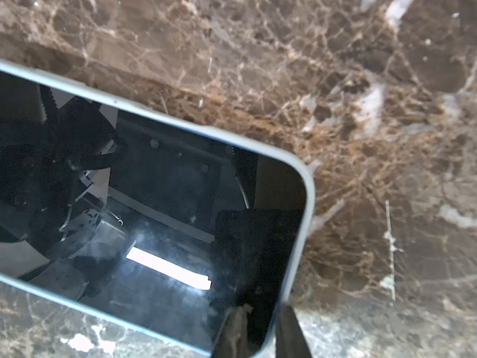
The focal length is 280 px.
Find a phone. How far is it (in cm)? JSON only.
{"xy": [135, 214], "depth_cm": 9.8}
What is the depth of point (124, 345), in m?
0.118
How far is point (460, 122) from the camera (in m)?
0.090
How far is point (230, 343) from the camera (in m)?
0.075
